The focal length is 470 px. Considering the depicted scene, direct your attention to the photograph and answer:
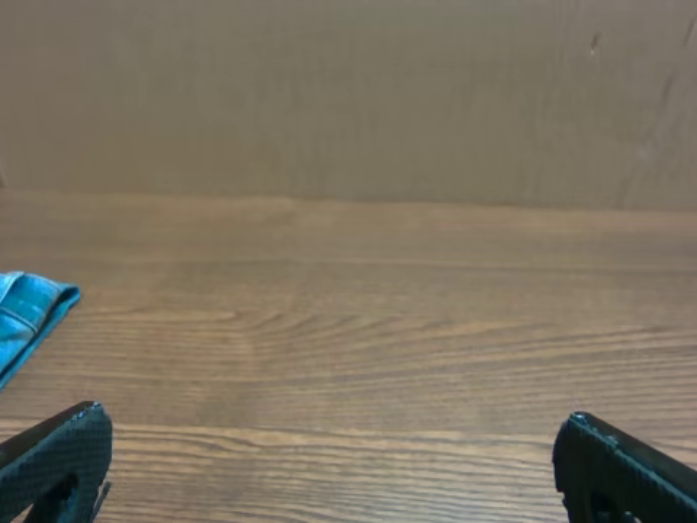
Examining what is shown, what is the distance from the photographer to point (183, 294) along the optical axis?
16.53 inches

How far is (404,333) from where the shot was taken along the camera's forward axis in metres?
0.387

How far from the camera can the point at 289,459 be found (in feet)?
0.913

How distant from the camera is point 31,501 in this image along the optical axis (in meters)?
0.070

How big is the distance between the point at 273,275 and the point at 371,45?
0.281m

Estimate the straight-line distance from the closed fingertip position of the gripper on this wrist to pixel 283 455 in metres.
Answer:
0.207

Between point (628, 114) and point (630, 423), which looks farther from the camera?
point (628, 114)

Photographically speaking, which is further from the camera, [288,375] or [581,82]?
[581,82]

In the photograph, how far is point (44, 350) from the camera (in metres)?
0.348

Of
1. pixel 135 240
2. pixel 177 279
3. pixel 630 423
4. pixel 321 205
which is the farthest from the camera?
pixel 321 205

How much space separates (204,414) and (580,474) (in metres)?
0.263

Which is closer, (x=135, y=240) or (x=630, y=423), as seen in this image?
(x=630, y=423)

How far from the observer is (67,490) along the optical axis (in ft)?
0.264

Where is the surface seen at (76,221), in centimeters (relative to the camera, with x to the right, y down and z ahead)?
(-31.5, -4.6, 53.4)

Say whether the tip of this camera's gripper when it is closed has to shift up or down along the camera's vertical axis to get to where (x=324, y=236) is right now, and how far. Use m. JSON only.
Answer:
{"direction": "up", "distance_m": 0.063}

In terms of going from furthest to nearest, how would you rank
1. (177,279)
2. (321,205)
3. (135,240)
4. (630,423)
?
(321,205)
(135,240)
(177,279)
(630,423)

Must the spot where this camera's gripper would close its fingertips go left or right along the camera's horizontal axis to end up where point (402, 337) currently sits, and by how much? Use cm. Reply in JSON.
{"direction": "right", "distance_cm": 4.7}

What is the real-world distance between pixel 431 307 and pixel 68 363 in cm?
29.2

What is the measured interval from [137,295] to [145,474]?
0.622 feet

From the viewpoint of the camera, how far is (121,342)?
14.18 inches

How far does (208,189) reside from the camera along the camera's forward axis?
61.6 cm

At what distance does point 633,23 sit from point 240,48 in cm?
43.1

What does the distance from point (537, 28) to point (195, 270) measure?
1.465 feet

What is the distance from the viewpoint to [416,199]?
622mm

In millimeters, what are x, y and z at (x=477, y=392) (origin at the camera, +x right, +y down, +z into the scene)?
(90, 92, 333)

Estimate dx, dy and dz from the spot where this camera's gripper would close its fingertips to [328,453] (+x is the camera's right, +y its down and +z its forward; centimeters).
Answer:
(-0.9, 8.2, 18.9)

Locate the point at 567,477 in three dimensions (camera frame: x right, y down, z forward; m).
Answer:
(0.043, 0.042, 0.093)
